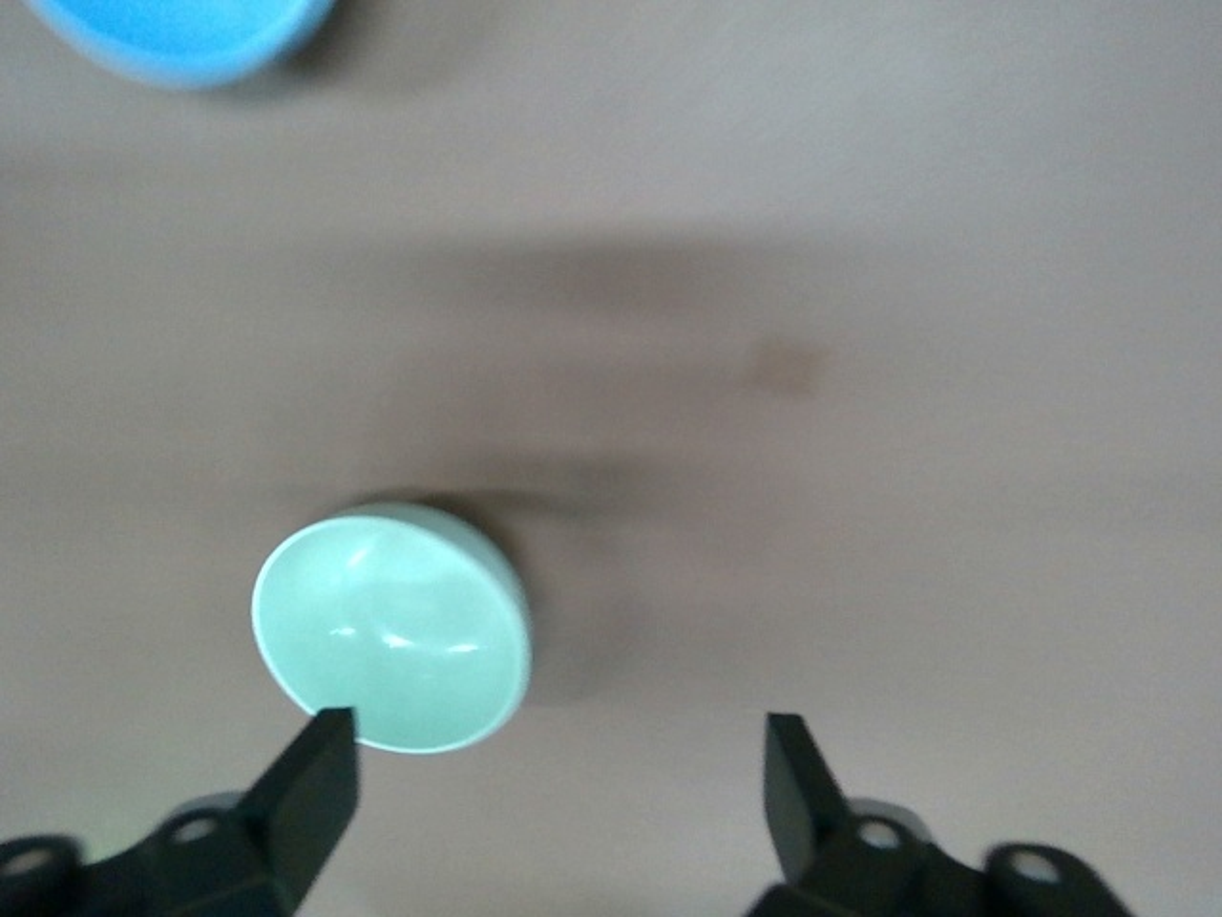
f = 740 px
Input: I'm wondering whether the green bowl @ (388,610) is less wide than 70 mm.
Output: no
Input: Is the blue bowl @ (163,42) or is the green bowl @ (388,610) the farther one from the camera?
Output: The green bowl is farther.
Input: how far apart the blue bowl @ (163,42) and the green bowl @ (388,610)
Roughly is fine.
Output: Somewhere around 266 mm.
